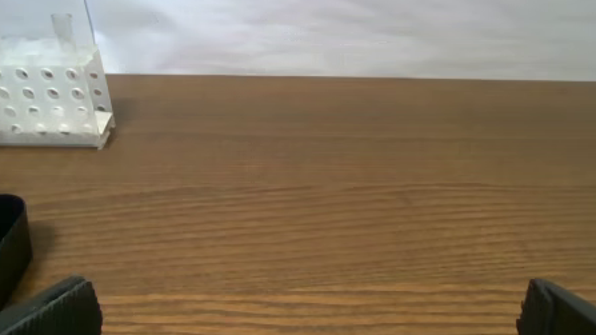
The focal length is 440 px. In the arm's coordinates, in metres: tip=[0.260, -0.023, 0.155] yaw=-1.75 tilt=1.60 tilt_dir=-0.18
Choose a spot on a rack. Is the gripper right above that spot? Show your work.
Rack: pixel (4, 95)
Spot straight below the gripper: below the image
Error right in the image ≈ -0.294 m
Error up in the image ≈ 0.283 m
Image right, in the arm's axes = (cos(yaw), sin(yaw)) = (cos(-1.75), sin(-1.75)) = (-0.178, -0.984)
Image up, in the arm's axes = (-sin(yaw), cos(yaw)) = (0.984, -0.178)
Move = error right × image right + error up × image up = -0.294 × (-0.178, -0.984) + 0.283 × (0.984, -0.178) = (0.331, 0.239) m
New position = tip + move = (0.260, -0.023) + (0.331, 0.239) = (0.591, 0.216) m
Distance to move = √(0.331² + 0.239²) = 0.408 m
Lined up (within 0.02 m)? 0.408 ≥ 0.02, so no
